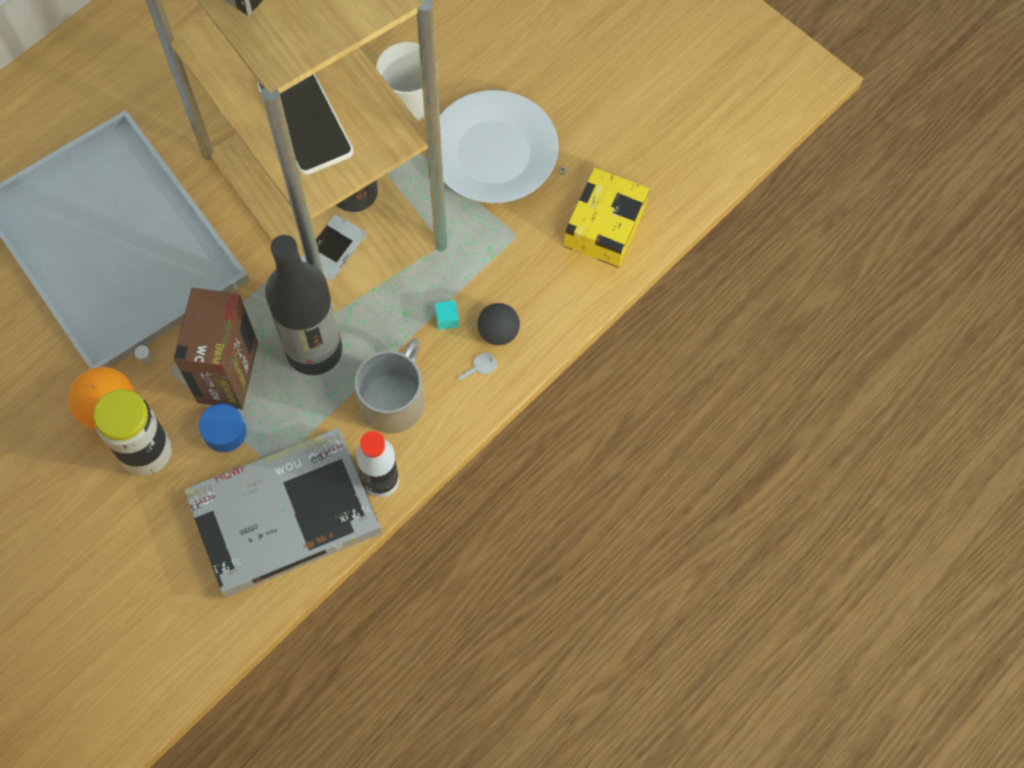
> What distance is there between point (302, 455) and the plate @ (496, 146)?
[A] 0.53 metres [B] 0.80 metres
A
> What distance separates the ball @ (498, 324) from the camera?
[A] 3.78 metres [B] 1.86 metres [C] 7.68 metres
B
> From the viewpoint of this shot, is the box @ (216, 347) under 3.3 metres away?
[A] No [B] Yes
B
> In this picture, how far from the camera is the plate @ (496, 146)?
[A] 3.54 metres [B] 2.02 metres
B
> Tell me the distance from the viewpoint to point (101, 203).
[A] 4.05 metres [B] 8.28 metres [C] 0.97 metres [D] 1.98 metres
D
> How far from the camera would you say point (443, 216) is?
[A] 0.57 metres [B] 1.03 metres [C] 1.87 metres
C
